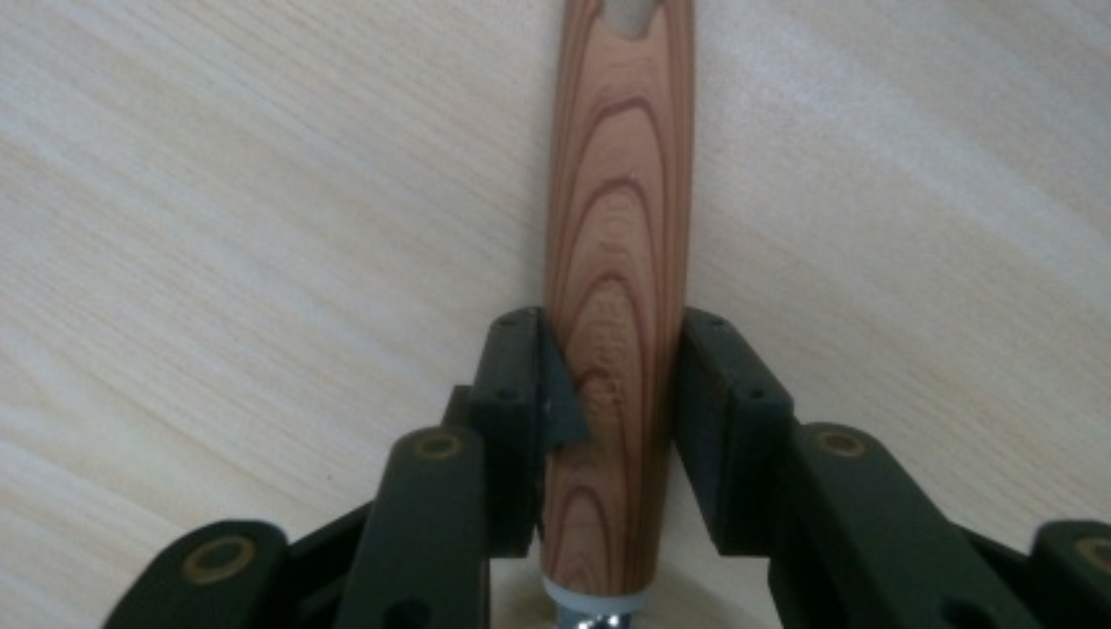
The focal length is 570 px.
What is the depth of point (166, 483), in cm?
13.0
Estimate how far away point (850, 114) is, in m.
0.104
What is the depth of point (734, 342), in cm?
8.3
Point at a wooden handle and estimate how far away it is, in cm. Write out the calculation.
Location: (619, 213)
Endpoints: (598, 593), (628, 41)
Size in the image = sqrt((628 - 598)^2 + (593 - 41)^2) = 553 px
Actual size: about 8.3 cm
Distance = focal length * actual size / size in the image = 570 * 8.3 / 553 = 8.6 cm
